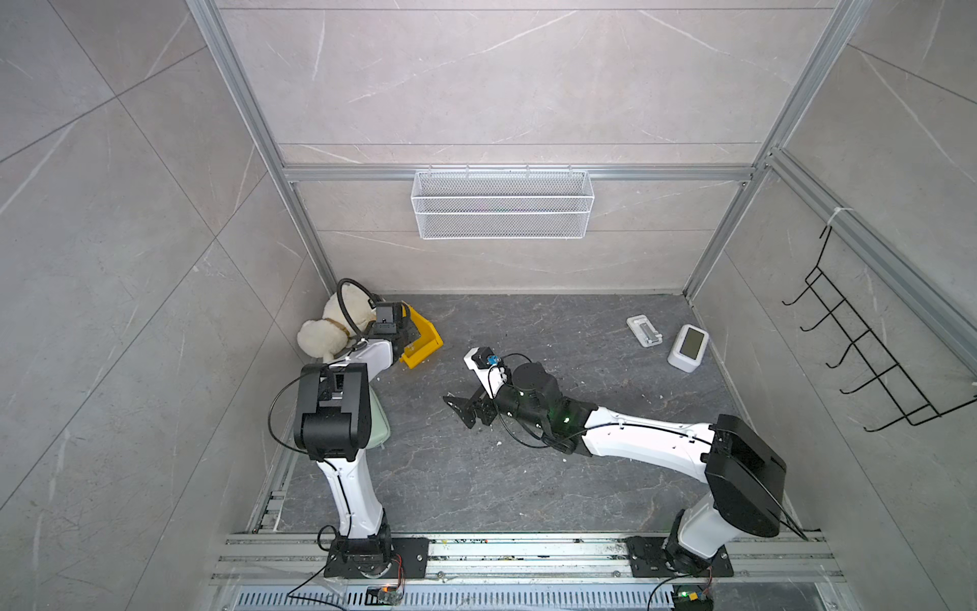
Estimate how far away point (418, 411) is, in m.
0.96
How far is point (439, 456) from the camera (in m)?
0.89
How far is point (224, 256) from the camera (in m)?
0.77
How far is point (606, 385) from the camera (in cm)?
101.5
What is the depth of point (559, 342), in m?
1.11
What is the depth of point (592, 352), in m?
1.09
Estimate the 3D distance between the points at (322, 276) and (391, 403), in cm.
48.9
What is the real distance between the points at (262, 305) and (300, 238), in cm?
26.7
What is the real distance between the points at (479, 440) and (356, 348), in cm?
39.4
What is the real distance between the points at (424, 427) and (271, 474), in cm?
38.5
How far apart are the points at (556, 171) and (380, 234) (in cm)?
53.7
